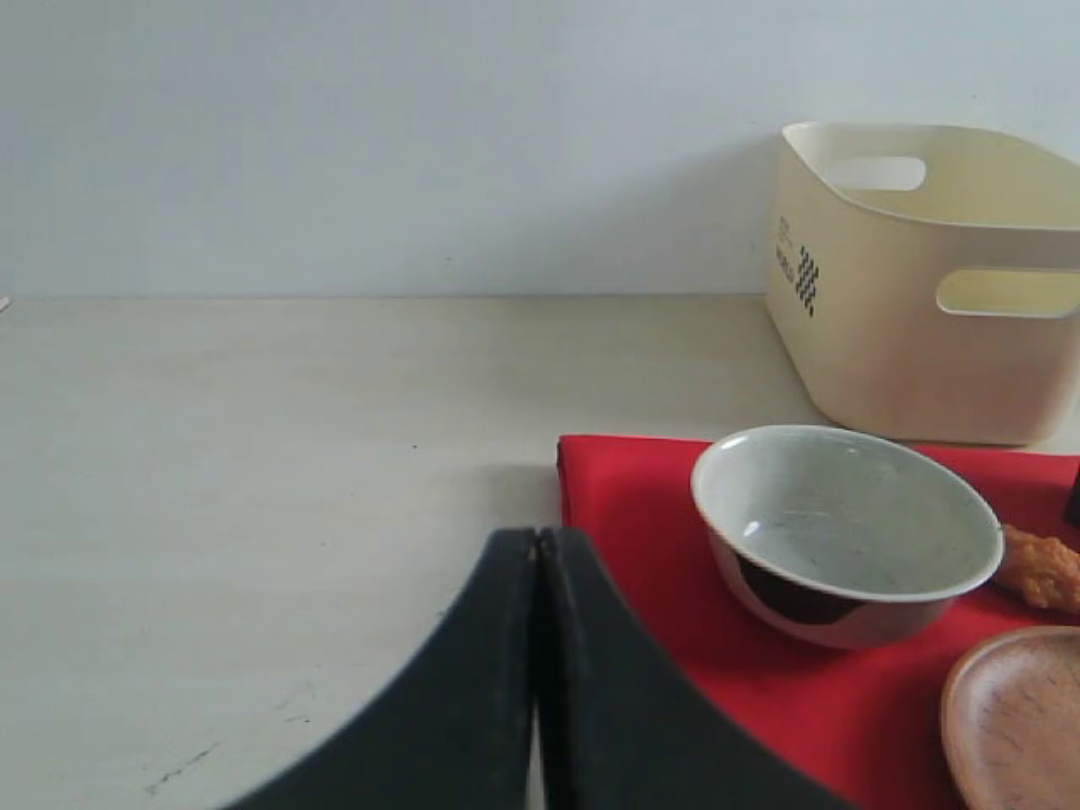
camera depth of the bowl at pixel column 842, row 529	39.2 cm
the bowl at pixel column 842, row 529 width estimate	11.3 cm
